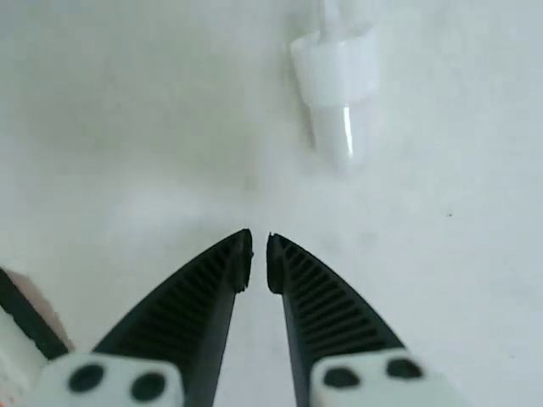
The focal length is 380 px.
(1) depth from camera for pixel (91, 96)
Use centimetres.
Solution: 16.7 centimetres
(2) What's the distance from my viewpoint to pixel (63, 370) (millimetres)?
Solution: 74 millimetres
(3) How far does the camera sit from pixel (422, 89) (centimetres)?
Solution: 15.7 centimetres
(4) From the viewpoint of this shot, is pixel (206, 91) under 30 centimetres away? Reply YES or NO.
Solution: YES
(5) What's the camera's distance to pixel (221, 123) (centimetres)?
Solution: 17.0 centimetres
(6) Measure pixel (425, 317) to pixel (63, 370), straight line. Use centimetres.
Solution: 18.5 centimetres
